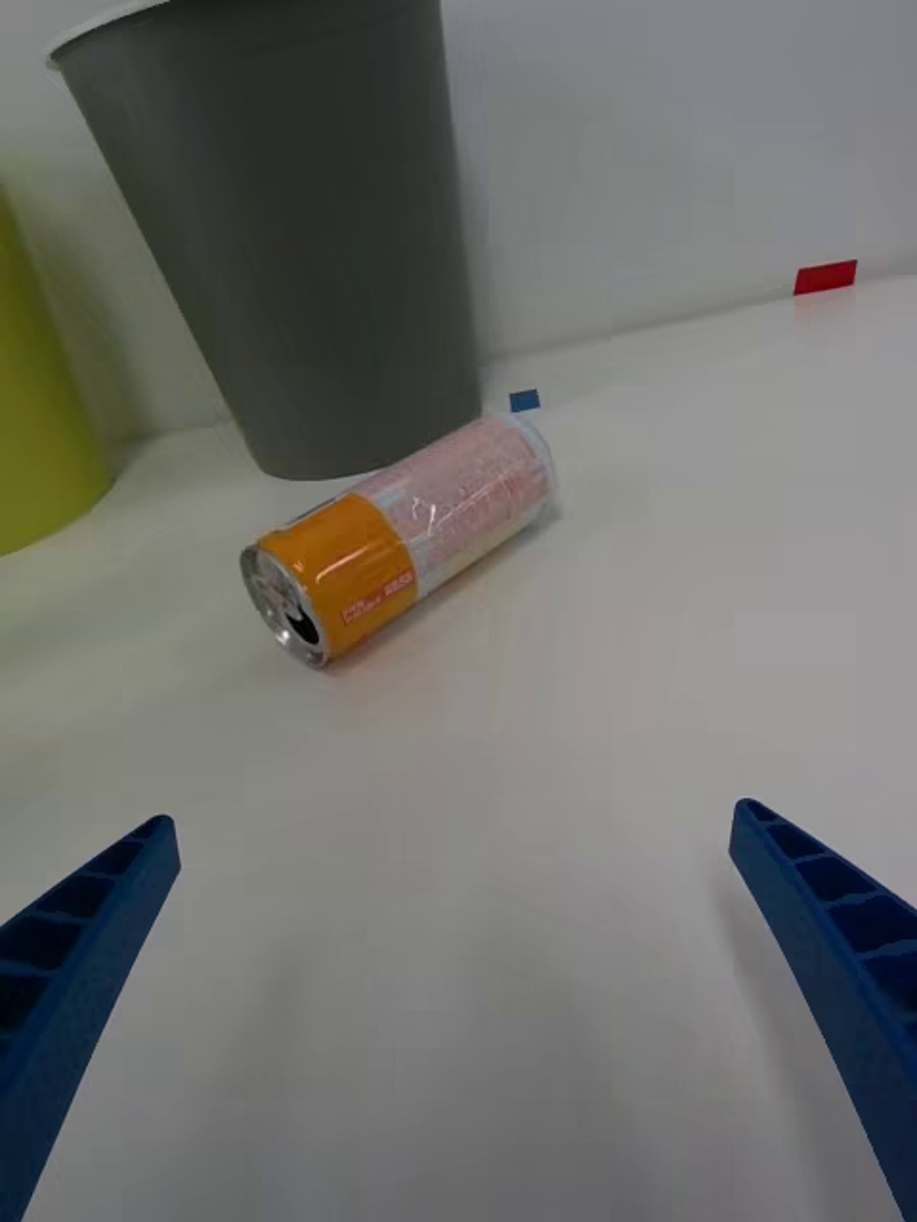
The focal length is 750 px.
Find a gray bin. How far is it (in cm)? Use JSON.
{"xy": [306, 228], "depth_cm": 36.3}
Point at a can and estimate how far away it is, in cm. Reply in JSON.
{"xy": [404, 541], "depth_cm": 27.8}
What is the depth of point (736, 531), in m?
0.31
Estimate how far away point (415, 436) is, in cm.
44.4
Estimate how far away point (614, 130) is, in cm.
50.3
